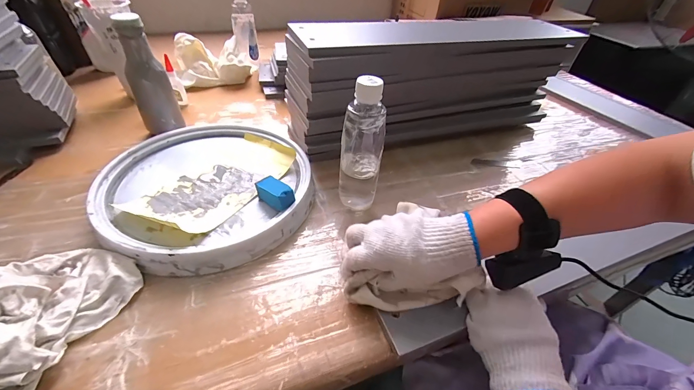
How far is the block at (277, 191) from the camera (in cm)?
41.3
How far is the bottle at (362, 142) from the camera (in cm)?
40.5
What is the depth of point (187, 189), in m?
0.420
